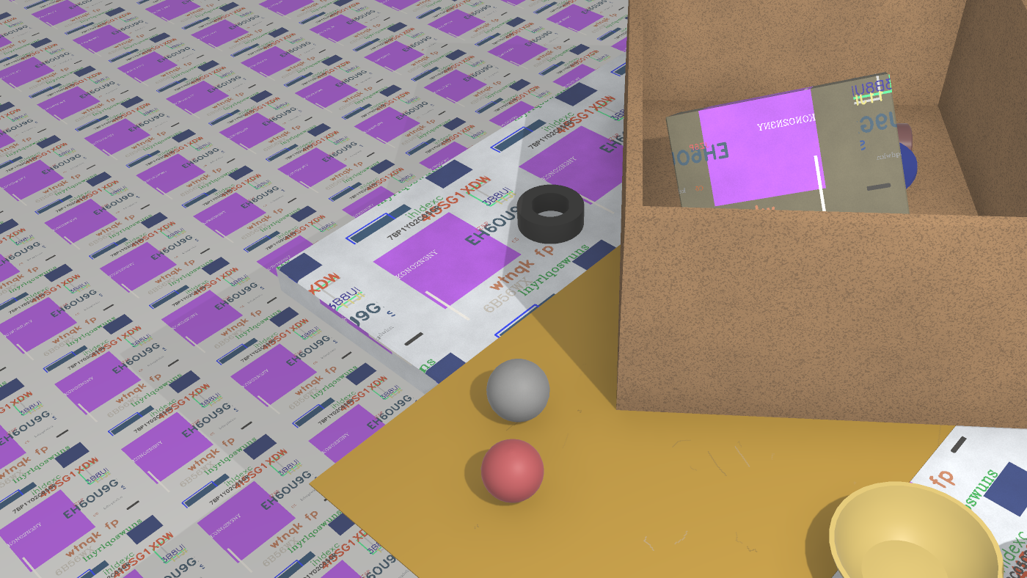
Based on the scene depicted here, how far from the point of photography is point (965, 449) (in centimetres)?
70.6

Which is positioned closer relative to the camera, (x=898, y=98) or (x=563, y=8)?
(x=898, y=98)

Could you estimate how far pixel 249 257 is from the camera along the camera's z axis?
1.808m

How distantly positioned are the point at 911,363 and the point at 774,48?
1.291ft

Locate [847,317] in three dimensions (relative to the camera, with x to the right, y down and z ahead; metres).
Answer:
(0.206, 0.017, 0.663)

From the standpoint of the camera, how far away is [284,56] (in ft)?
7.552

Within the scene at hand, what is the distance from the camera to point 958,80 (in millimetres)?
941

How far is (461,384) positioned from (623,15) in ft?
5.848

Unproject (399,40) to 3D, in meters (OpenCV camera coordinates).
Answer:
(-0.248, -0.540, 2.335)

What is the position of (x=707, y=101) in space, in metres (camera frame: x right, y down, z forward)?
(0.184, -0.177, 1.016)

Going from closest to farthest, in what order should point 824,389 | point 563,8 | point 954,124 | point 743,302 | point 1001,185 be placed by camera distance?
1. point 743,302
2. point 824,389
3. point 1001,185
4. point 954,124
5. point 563,8

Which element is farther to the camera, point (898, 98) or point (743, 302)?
point (898, 98)

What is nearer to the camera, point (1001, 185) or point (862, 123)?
point (862, 123)

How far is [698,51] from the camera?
0.983m

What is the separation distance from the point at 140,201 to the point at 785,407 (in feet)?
4.930

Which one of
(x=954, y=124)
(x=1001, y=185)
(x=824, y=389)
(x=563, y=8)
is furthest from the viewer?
(x=563, y=8)

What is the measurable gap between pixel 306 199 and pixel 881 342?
1398mm

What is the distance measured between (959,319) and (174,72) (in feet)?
6.387

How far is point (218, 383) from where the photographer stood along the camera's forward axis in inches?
62.76

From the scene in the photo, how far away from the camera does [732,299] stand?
2.170 ft

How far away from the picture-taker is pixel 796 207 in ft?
2.482

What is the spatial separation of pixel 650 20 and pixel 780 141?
0.868ft

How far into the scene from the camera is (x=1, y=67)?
7.568 ft
